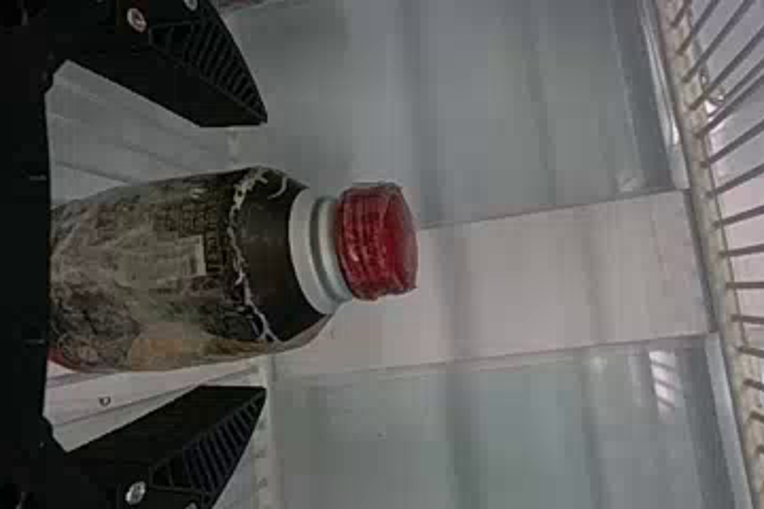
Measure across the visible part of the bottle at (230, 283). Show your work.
Physical span ≈ 6.1 cm
Endpoints: (215, 171), (241, 356)
Span in pixels = sqrt((241 - 215)^2 + (356 - 171)^2) = 187 px
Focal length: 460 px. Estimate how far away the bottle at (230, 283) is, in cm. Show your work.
Distance = focal length * physical span / span in pixels = 460 * 6.1 / 187 = 15.0 cm
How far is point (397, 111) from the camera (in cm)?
31.6
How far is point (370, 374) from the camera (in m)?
0.303
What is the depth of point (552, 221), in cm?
27.5
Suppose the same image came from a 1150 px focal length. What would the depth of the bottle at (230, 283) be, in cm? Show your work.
Distance = focal length * physical span / span in pixels = 1150 * 6.1 / 187 = 37.5 cm
